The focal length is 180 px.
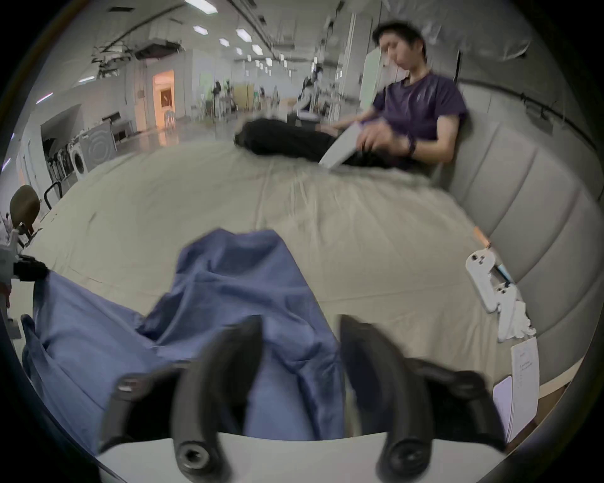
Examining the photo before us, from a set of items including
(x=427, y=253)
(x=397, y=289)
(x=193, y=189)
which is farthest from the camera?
(x=193, y=189)

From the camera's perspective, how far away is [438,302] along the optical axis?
0.174m

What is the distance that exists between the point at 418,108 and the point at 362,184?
1.396 feet

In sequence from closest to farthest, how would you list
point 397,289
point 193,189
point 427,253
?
point 397,289, point 427,253, point 193,189

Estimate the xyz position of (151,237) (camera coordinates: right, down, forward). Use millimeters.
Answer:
(-216, -6, 198)

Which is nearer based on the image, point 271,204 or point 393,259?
point 393,259

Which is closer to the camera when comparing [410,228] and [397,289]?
[397,289]

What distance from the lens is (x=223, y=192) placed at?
27.1 cm

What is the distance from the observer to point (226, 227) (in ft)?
0.732

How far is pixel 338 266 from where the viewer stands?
198 millimetres

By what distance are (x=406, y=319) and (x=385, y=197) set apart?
206 millimetres

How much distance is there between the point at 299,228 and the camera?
0.230 meters

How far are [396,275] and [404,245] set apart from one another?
0.177ft

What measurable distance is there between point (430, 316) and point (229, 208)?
0.305 m

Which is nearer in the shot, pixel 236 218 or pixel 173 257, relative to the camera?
pixel 173 257

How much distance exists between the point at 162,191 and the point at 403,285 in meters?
0.420

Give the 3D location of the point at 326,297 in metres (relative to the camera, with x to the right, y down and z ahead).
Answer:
(0.024, 0.057, 0.174)

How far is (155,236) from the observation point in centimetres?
20.0

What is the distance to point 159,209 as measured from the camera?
0.232 metres

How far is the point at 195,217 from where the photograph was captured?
231mm

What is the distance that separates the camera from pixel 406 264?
0.205 metres

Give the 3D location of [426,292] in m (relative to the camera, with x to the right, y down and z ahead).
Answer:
(0.155, 0.063, 0.182)

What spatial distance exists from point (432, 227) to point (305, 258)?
0.753ft
